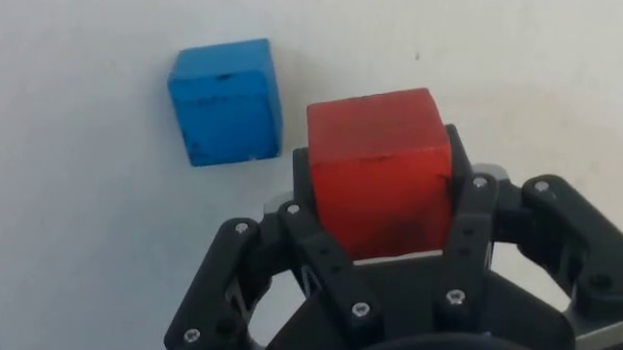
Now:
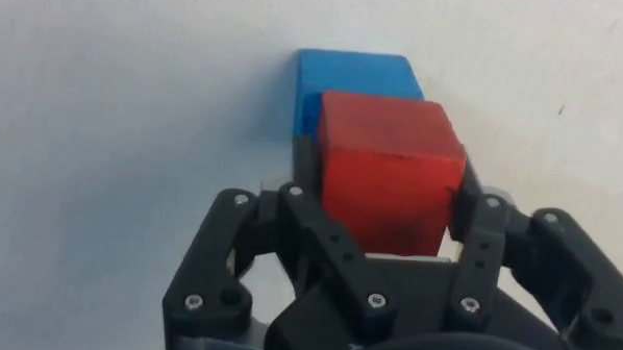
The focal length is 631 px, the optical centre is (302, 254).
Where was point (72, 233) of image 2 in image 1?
[58, 232]
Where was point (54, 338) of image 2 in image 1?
[69, 322]
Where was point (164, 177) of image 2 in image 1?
[113, 174]
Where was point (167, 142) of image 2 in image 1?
[106, 144]
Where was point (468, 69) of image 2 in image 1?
[325, 38]
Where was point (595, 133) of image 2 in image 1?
[455, 70]
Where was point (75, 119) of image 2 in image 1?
[34, 139]
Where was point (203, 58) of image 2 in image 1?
[113, 72]
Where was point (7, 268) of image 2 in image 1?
[18, 269]
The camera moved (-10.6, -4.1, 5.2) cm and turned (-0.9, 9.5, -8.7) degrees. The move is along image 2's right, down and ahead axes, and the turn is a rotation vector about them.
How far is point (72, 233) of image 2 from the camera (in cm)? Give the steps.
Match in image 1: (58, 232)
Lens distortion: small
Without the rotation = (58, 232) rotated by (0.9, -9.5, 8.7) degrees = (-64, 172)
Disparity in x = -64 − 72 = -136 px
Pixels from centre = -64 − 302 = -366 px
Depth = (focal length × move right − pixels from centre × move ahead) / disparity = (631 × (-10.6) − (-366) × 5.2) / (-136) = (-6688.6 − (-1903.2)) / (-136) = -4785.4 / (-136) = 35.2 cm
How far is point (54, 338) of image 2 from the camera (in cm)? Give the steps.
Match in image 1: (69, 322)
Lens distortion: small
Without the rotation = (69, 322) rotated by (0.9, -9.5, 8.7) degrees = (-66, 270)
Disparity in x = -66 − 54 = -120 px
Pixels from centre = -66 − 302 = -368 px
Depth = (focal length × move right − pixels from centre × move ahead) / disparity = (631 × (-10.6) − (-368) × 5.2) / (-120) = (-6688.6 − (-1913.6)) / (-120) = -4775 / (-120) = 39.8 cm
